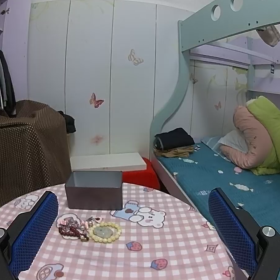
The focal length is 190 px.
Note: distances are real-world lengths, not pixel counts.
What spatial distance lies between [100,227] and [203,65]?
1831mm

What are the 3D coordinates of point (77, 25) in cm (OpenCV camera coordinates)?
(-54.8, -103.1, 142.4)

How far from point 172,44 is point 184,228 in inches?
67.07

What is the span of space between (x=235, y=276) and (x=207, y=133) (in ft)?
6.054

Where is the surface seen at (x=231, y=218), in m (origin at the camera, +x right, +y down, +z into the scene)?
(0.045, 0.038, 0.080)

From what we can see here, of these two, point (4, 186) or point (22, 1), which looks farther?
point (22, 1)

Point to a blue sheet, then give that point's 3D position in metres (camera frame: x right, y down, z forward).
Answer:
(258, 191), at (0.766, 0.329, 1.025)

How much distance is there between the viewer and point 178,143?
5.311ft

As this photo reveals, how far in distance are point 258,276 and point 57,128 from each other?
4.066 feet

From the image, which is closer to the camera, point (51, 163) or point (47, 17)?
point (51, 163)

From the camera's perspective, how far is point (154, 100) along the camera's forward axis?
69.76 inches

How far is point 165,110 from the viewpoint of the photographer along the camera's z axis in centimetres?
179.7

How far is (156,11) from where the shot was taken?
5.061 feet

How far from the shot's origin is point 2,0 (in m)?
1.045

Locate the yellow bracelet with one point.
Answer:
(104, 232)

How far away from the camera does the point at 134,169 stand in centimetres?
154.5

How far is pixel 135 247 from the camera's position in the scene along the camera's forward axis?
341mm

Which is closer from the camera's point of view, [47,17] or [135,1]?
[47,17]

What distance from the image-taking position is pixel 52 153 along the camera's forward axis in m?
1.055
